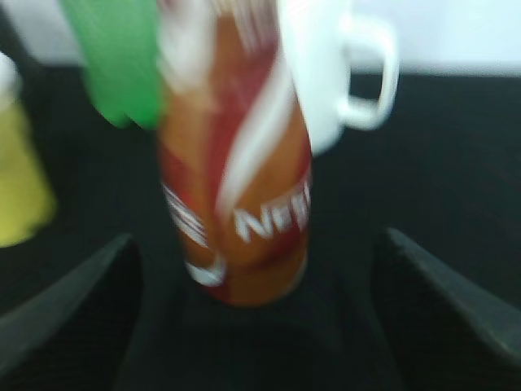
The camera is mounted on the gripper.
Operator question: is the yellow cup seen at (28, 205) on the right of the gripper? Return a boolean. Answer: False
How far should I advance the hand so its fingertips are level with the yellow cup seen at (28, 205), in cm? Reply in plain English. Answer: The approach depth from the fingertips to the yellow cup seen at (28, 205) is about 7.1 centimeters.
